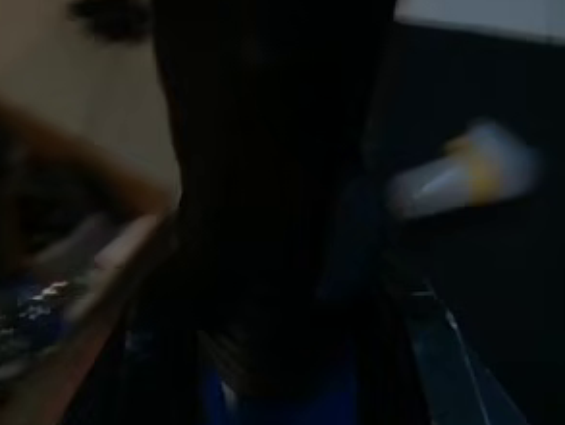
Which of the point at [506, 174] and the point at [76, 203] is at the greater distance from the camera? The point at [506, 174]
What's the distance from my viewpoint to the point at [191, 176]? Roughly 76 mm
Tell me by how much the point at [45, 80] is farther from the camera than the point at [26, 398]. Roughly 309 mm
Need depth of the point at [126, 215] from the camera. Roughly 657 mm
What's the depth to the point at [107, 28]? Roughly 878 mm
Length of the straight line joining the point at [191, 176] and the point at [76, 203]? Roughly 582 mm
